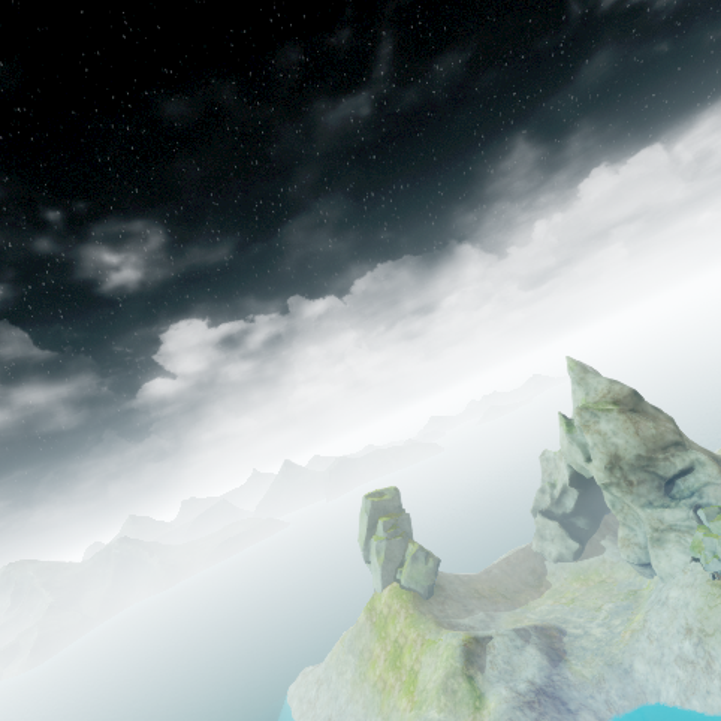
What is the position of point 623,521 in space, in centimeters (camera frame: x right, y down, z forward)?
(3525, 2169, 6572)

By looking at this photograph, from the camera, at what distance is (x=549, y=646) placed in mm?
58732

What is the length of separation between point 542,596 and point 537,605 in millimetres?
2626

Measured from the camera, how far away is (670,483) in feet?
208

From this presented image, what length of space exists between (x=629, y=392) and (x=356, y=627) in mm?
54113

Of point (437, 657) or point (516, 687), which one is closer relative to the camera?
point (516, 687)

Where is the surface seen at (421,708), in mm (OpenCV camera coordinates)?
(7098, 41111, 57665)

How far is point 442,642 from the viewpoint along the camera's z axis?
63233 millimetres

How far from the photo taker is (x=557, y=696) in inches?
2066

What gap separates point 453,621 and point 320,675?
25108 mm

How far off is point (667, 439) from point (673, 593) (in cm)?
1902

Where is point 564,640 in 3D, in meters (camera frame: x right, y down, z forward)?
(25.03, 34.52, 60.23)

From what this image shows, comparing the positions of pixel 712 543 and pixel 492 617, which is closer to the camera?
pixel 712 543

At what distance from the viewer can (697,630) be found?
50043mm

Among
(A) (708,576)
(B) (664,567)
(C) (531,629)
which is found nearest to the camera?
(A) (708,576)

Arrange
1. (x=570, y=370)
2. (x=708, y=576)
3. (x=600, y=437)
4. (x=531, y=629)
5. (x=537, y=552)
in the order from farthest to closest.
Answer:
1. (x=537, y=552)
2. (x=570, y=370)
3. (x=600, y=437)
4. (x=531, y=629)
5. (x=708, y=576)

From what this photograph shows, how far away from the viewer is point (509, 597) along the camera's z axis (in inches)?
3015

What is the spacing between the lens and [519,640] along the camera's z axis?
5953 cm

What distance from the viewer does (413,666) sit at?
64.6 m

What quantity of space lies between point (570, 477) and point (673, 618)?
86.2ft

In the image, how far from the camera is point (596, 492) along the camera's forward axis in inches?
3199

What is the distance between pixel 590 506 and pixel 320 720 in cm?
5327

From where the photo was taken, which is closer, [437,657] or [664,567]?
[664,567]
